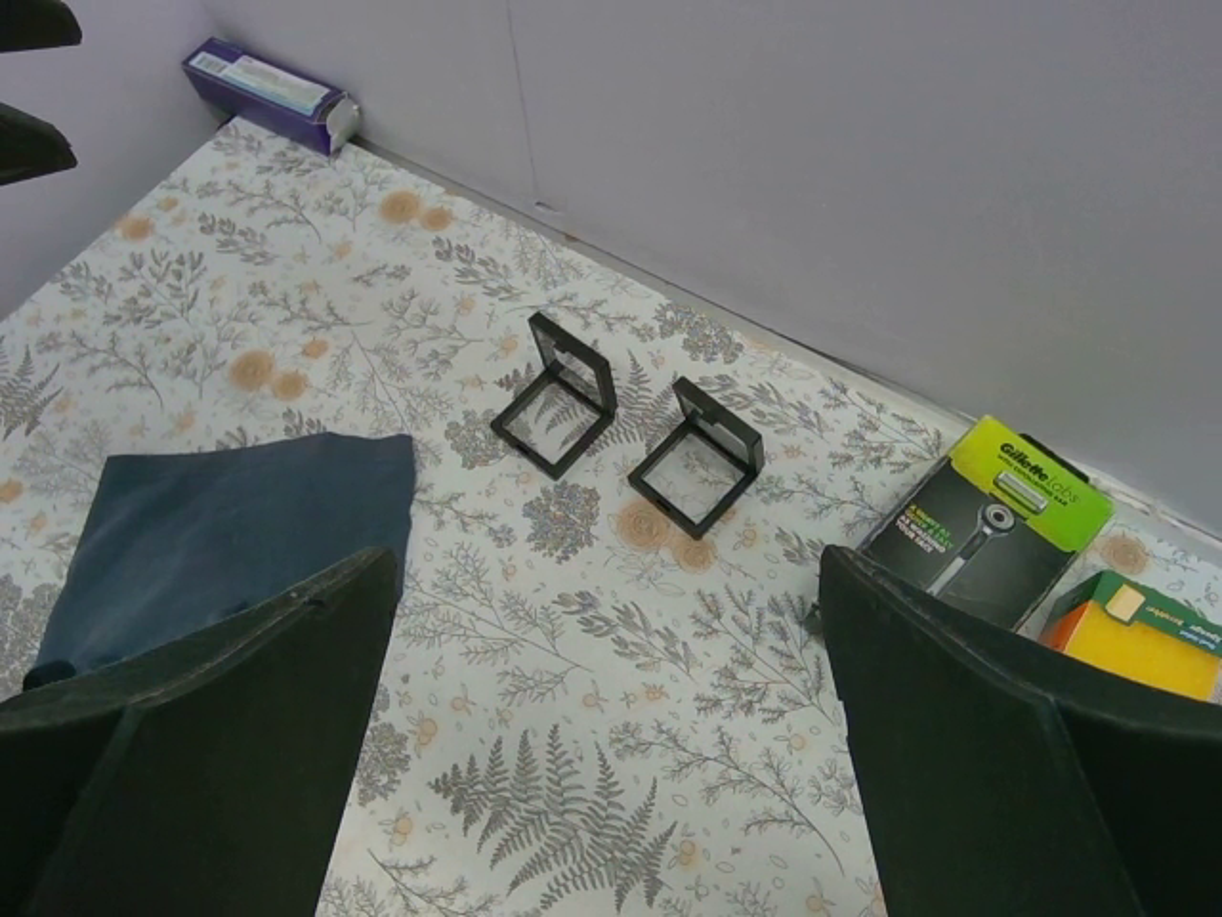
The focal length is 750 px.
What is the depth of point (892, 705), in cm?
10.9
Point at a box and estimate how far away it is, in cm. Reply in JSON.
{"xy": [1003, 514], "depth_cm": 44.4}
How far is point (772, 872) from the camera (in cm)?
44.0
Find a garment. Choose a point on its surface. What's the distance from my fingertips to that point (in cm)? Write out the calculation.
Where the fingertips would meet: at (604, 563), depth ≈ 14.9 cm
Garment: at (197, 535), depth ≈ 55.6 cm
Forward = object depth - fingertip depth = 55.6 - 14.9 = 40.7 cm
Right of the fingertips ≈ -30.8 cm
Down from the fingertips ≈ 3.2 cm
Total distance = sqrt(forward^2 + right^2 + down^2) = sqrt(40.7^2 + (-30.8)^2 + 3.2^2) = 51.1 cm
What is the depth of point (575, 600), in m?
0.52
